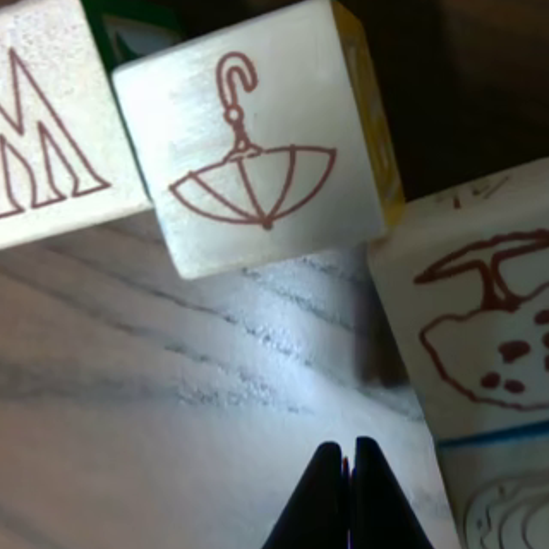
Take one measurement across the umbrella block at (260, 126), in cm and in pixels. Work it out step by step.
Real span ≈ 2.9 cm
Edge pixels: (228, 29), (303, 253)
Span in pixels = √((303 - 228)² + (253 - 29)²) = 236 px
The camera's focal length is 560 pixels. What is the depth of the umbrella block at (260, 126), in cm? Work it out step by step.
Depth = focal length × real span / span in pixels = 560 × 2.9 / 236 = 6.9 cm
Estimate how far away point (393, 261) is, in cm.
7.2
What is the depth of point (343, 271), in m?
0.105
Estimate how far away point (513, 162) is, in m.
0.093
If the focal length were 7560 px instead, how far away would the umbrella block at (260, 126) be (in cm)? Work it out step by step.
Depth = focal length × real span / span in pixels = 7560 × 2.9 / 236 = 92.9 cm
